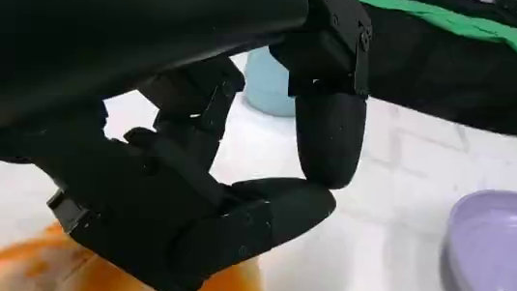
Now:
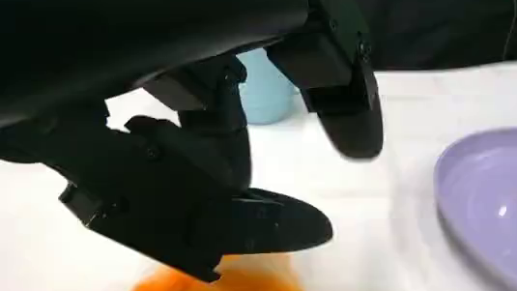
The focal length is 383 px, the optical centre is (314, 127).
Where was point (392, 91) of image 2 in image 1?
[412, 127]
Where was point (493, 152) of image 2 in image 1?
[516, 216]
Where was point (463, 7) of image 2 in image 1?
[503, 76]
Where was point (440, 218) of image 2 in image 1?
[443, 267]
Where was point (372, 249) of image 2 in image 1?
[356, 278]
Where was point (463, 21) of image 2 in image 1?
[499, 90]
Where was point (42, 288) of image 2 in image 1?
out of view
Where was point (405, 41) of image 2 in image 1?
[435, 92]
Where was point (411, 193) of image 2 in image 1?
[414, 232]
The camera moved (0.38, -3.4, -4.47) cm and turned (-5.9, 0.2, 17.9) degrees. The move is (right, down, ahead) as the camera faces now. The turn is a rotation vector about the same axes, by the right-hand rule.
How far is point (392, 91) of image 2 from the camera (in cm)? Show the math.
In image 1: (412, 127)
Lens distortion: small
Without the rotation = (412, 127) rotated by (5.9, -0.2, -17.9) degrees = (401, 58)
Disparity in y = 58 - 91 = -33 px
Pixels from centre = 58 - 127 = -69 px
Depth = (focal length * move down - pixels from centre * move ahead) / disparity = (383 * (-3.4) - (-69) * (-4.47)) / (-33) = (-1302.2 - 308.43) / (-33) = -1610.63 / (-33) = 48.8 cm
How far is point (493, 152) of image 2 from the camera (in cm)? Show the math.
In image 1: (516, 216)
Lens distortion: small
Without the rotation = (516, 216) rotated by (5.9, -0.2, -17.9) degrees = (524, 111)
Disparity in y = 111 - 152 = -41 px
Pixels from centre = 111 - 127 = -16 px
Depth = (focal length * move down - pixels from centre * move ahead) / disparity = (383 * (-3.4) - (-16) * (-4.47)) / (-41) = (-1302.2 - 71.52) / (-41) = -1373.72 / (-41) = 33.5 cm
